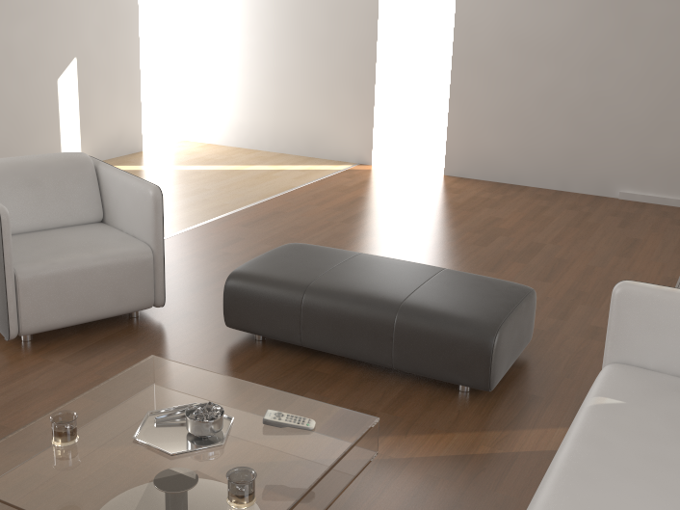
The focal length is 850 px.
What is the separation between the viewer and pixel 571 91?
687 centimetres

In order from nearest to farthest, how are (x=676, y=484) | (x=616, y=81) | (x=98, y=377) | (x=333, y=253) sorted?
(x=676, y=484) < (x=98, y=377) < (x=333, y=253) < (x=616, y=81)

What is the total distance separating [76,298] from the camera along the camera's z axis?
12.7ft

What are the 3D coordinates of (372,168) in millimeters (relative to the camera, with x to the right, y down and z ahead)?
(292, -788, 7735)

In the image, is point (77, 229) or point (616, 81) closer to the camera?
point (77, 229)

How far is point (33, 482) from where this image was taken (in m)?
2.29

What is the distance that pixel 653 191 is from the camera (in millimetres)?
6789

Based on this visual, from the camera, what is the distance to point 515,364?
3823 mm

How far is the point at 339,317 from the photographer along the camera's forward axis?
363cm

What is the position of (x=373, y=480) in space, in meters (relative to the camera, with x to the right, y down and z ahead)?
(0.11, 0.76, 2.90)

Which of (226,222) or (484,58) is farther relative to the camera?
(484,58)

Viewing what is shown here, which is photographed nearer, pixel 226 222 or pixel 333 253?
pixel 333 253

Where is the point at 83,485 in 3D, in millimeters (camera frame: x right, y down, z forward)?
(-683, 612, 2286)

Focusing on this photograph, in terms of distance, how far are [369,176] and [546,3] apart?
79.6 inches

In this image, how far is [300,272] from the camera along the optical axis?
3.86 m

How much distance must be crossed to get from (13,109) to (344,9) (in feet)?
9.74

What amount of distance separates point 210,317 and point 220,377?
1318mm

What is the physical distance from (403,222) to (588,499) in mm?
3949

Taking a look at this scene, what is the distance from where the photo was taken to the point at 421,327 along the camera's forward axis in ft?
11.4

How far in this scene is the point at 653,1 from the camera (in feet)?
21.1

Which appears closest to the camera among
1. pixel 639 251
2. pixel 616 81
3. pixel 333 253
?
pixel 333 253

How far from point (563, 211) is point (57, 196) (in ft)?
12.5

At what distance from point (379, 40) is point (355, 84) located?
0.45 meters
